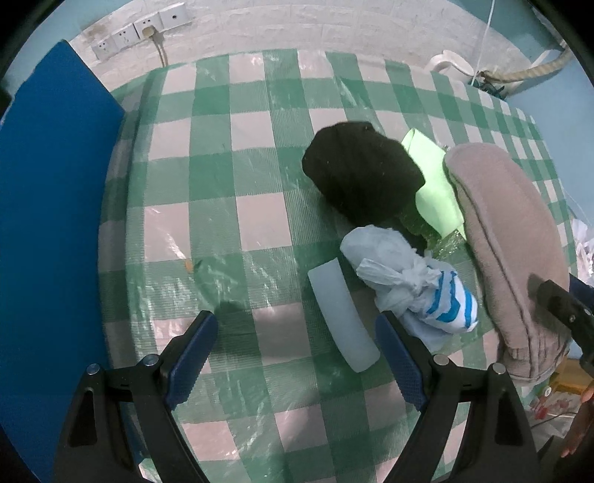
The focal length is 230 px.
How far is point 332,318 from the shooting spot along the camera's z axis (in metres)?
0.122

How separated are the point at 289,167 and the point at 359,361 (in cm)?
13.0

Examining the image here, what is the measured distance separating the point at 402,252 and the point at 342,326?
5.2 cm

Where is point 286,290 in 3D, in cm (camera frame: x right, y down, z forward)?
(-0.5, 2.3, 13.3)

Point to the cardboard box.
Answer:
(48, 222)

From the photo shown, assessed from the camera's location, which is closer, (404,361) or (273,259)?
(404,361)

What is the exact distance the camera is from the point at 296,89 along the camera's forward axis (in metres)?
0.152

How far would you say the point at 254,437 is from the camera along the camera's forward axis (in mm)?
110

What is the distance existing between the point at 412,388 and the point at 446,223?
11.6 cm

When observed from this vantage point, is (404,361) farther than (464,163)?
No

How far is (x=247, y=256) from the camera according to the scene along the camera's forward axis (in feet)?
0.435

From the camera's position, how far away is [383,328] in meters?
0.098

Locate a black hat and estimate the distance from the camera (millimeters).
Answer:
[360,171], 111 millimeters

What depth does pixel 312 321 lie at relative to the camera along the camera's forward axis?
133 mm

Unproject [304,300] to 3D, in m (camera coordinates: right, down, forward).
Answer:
(0.005, 0.030, 0.134)

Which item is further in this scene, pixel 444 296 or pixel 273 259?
pixel 273 259

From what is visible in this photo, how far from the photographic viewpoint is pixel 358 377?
129mm

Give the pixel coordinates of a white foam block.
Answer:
(342, 318)

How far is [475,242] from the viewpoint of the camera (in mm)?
143

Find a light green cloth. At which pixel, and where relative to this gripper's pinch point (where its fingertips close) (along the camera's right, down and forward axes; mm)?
(434,190), offset (99, -78, 6)

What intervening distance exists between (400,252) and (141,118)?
21.2 centimetres
